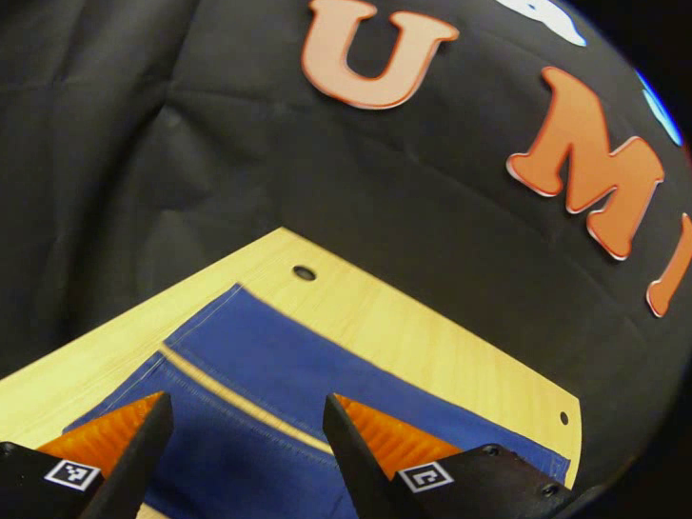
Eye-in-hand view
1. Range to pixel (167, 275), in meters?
0.849 m.
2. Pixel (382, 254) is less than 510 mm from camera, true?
No.
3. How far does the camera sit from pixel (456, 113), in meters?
0.494 m.
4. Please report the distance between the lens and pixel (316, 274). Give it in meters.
0.670 m.
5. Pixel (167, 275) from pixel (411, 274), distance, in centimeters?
73.8 cm.
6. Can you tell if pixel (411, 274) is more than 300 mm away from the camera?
Yes.
